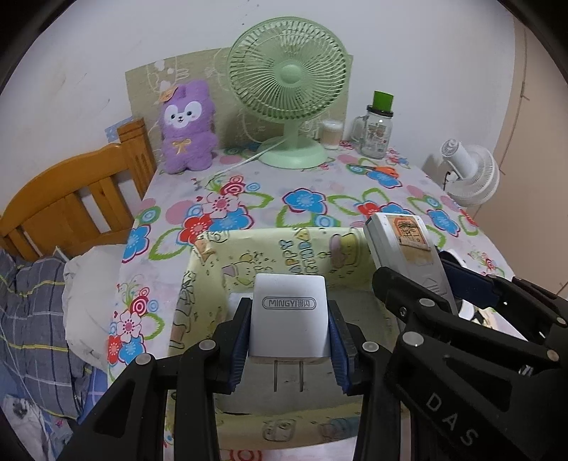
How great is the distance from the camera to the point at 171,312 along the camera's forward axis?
226 mm

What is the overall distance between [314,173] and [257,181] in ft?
0.399

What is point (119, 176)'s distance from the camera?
0.462 meters

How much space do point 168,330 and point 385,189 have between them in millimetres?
453

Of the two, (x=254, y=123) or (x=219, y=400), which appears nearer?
(x=219, y=400)

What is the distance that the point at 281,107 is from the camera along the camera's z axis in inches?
12.77

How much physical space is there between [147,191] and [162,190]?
0.043m

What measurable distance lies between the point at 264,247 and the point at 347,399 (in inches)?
6.45

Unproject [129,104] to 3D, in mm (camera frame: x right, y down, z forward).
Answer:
(-390, -359, 347)

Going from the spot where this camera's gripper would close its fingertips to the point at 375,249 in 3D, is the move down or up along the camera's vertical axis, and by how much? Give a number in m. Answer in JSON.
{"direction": "up", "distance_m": 0.034}

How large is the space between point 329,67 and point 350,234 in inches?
12.03

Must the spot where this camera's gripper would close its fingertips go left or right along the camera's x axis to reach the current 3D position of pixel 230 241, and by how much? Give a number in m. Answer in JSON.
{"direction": "left", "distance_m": 0.046}

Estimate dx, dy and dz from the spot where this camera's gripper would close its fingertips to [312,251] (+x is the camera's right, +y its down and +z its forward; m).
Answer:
(0.024, -0.032, 0.062)

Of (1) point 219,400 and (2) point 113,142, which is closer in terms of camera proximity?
(1) point 219,400

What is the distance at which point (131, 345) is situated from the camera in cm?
18.9

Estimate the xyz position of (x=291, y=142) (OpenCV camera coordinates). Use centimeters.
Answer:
(1.4, -24.4, 46.3)

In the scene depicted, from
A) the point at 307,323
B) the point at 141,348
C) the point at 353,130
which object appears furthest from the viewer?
the point at 353,130

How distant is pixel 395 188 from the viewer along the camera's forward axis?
1.379ft

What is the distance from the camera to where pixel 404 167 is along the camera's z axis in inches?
19.72

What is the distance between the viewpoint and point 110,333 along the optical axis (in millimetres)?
192

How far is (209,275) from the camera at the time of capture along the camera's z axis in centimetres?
17.8

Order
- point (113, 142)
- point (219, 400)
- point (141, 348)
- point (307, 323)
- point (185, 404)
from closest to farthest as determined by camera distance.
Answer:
point (185, 404)
point (307, 323)
point (219, 400)
point (141, 348)
point (113, 142)

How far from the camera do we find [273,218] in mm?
337

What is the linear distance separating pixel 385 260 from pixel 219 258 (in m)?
0.139

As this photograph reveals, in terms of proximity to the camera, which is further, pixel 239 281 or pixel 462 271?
pixel 239 281

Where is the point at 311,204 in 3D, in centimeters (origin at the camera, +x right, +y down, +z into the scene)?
(4.4, -7.4, 36.4)

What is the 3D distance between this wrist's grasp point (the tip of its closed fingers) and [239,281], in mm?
95
